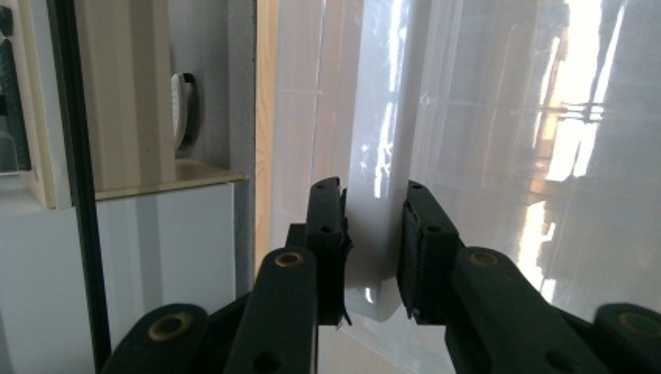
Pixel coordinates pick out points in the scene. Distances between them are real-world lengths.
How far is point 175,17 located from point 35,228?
129.7 centimetres

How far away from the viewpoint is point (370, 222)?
0.312ft

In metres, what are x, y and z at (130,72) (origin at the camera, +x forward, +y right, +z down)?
(1.175, -0.699, -0.397)

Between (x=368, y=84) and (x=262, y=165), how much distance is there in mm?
407

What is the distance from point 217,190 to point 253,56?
58.5 centimetres

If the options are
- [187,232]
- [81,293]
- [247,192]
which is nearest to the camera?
[81,293]

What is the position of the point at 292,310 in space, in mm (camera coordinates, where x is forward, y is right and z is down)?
(61, -7, 23)

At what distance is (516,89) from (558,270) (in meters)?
0.13

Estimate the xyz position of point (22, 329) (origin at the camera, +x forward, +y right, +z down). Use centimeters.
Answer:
(106.9, -97.7, 45.9)

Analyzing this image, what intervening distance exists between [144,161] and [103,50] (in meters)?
0.39

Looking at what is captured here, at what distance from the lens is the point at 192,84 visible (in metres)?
1.77

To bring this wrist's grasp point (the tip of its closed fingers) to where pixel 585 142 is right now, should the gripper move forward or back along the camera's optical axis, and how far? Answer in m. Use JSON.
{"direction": "forward", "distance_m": 0.105}

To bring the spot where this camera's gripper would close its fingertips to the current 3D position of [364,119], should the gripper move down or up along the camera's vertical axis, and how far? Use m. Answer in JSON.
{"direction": "up", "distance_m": 0.025}

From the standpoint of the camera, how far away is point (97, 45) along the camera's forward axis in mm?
1100

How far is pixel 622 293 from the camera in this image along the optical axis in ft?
0.71

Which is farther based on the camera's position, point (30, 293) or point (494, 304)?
point (30, 293)

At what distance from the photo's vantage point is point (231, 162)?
1617mm

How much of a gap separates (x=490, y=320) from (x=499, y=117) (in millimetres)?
227

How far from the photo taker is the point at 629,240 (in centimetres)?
21.1

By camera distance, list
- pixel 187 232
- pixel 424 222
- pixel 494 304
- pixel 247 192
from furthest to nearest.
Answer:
pixel 247 192
pixel 187 232
pixel 424 222
pixel 494 304

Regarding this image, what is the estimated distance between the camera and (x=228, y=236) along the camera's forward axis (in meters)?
1.54

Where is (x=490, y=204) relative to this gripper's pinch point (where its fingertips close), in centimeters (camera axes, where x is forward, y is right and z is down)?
(15.2, 11.6, 0.9)

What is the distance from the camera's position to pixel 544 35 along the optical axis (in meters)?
0.23

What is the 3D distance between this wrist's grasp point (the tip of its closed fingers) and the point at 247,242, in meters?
1.56

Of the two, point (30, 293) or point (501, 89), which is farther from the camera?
point (30, 293)

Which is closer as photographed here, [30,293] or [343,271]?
[343,271]

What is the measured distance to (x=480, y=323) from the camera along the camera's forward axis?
0.06 meters
